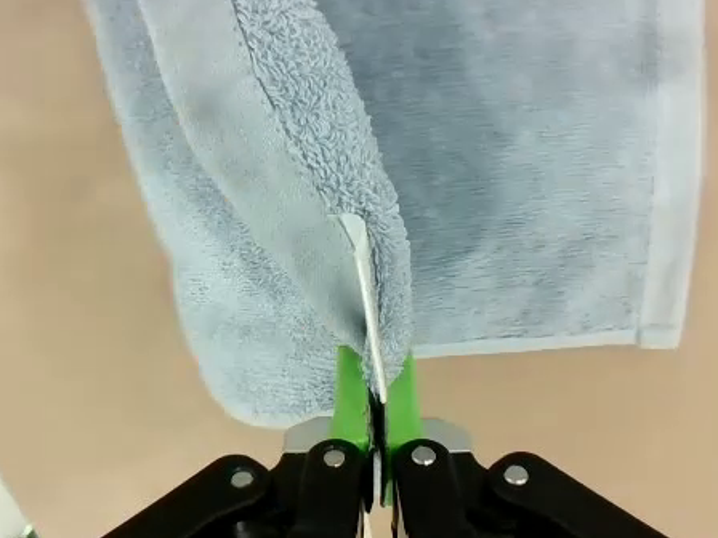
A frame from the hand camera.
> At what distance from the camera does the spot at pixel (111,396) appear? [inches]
Around 11 inches.
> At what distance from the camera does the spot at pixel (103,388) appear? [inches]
Around 11 inches.
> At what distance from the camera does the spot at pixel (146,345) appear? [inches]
Around 10 inches.
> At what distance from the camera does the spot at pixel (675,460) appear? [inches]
Around 10 inches.
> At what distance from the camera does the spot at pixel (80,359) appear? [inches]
Around 10 inches.
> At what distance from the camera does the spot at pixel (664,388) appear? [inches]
Around 9 inches.
